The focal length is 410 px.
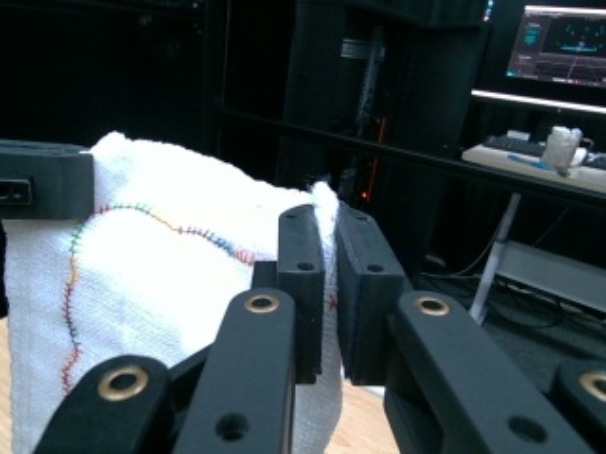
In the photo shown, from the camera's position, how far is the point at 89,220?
0.472 ft

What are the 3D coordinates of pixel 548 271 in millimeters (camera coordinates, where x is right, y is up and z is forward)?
(884, -161, 1507)

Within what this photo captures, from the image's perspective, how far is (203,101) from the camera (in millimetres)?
1422

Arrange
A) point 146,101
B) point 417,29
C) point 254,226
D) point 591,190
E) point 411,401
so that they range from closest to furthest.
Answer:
point 411,401, point 254,226, point 591,190, point 146,101, point 417,29

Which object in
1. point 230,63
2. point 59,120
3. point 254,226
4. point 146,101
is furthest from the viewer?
point 230,63

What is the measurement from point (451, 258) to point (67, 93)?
1759 mm

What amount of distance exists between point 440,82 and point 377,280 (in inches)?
65.88

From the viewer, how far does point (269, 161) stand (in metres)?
1.526

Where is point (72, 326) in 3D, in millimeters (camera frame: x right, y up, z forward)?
(-81, -35, 141)

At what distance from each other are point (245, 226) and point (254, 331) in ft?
0.223

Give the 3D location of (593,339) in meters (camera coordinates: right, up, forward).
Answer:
(1.173, -0.456, 1.691)

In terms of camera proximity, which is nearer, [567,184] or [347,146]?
[567,184]

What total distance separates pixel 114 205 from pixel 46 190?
22 mm

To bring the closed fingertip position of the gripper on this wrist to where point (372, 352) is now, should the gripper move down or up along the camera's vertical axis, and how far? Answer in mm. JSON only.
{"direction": "down", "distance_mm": 18}

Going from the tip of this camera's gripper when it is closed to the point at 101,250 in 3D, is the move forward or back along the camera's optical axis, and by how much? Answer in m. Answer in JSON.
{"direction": "forward", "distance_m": 0.026}

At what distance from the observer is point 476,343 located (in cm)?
6.1

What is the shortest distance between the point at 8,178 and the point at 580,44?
161.4 cm

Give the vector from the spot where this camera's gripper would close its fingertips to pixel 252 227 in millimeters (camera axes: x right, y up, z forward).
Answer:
(-20, 6, 14)

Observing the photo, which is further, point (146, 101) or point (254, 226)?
point (146, 101)

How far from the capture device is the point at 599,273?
1416 millimetres

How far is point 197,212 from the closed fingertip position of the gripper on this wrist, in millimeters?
52

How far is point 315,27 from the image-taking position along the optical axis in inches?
53.80

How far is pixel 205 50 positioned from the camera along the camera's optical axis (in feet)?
4.439

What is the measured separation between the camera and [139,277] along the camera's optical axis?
5.31 inches

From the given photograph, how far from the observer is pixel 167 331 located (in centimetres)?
13.0

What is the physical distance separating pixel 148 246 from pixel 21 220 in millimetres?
49

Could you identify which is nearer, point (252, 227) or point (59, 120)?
point (252, 227)
